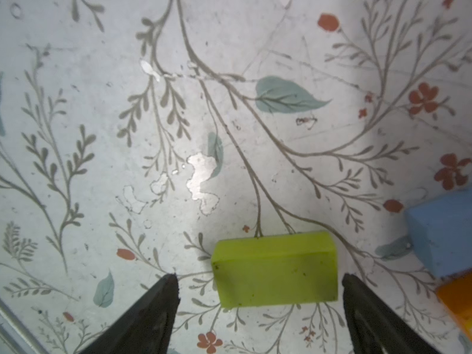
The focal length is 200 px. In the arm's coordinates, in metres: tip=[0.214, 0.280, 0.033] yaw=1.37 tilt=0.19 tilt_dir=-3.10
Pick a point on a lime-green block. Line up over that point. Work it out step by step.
Lime-green block: at (269, 270)
Going straight down, the gripper lands at: (258, 280)
Gap right in the image ~ 0.006 m
Gap up in the image ~ 0.006 m
Image right, in the arm's axes = (cos(yaw), sin(yaw)) = (cos(1.37), sin(1.37)) = (0.199, 0.980)
Image up, in the arm's axes = (-sin(yaw), cos(yaw)) = (-0.980, 0.199)
Move = gap right * image right + gap up * image up = 0.006 * (0.199, 0.980) + 0.006 * (-0.980, 0.199) = (-0.005, 0.007) m
New position = tip + move = (0.214, 0.280) + (-0.005, 0.007) = (0.209, 0.287) m
Length of the move = sqrt((-0.005)**2 + 0.007**2) = 0.009 m
Lined up to begin with (within 0.02 m)? 0.009 < 0.02, so yes
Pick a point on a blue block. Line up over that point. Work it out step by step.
Blue block: at (465, 230)
Going straight down, the gripper lands at: (258, 280)
Gap right in the image ~ 0.089 m
Gap up in the image ~ 0.029 m
Image right, in the arm's axes = (cos(yaw), sin(yaw)) = (cos(1.37), sin(1.37)) = (0.199, 0.980)
Image up, in the arm's axes = (-sin(yaw), cos(yaw)) = (-0.980, 0.199)
Move = gap right * image right + gap up * image up = 0.089 * (0.199, 0.980) + 0.029 * (-0.980, 0.199) = (-0.011, 0.093) m
New position = tip + move = (0.214, 0.280) + (-0.011, 0.093) = (0.203, 0.373) m
Length of the move = sqrt((-0.011)**2 + 0.093**2) = 0.094 m
Lined up to begin with (within 0.02 m)? 0.094 >= 0.02, so no
